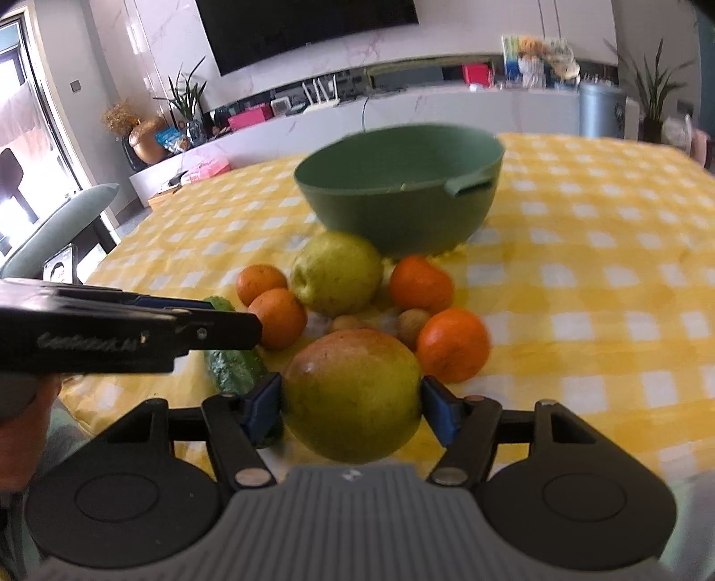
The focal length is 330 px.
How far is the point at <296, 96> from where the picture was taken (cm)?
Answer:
173.7 cm from the camera.
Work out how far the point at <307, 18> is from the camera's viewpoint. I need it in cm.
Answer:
Around 130.4 cm.
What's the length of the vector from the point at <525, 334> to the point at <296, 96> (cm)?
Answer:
203.3 cm
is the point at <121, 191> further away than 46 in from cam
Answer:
Yes.
